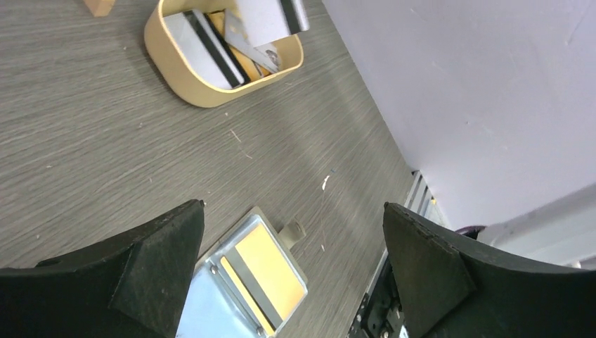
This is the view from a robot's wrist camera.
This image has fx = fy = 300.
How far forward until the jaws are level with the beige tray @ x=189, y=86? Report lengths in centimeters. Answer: 14.6
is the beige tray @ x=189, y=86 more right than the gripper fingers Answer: No.
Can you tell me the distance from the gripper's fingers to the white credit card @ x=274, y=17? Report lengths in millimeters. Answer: 191
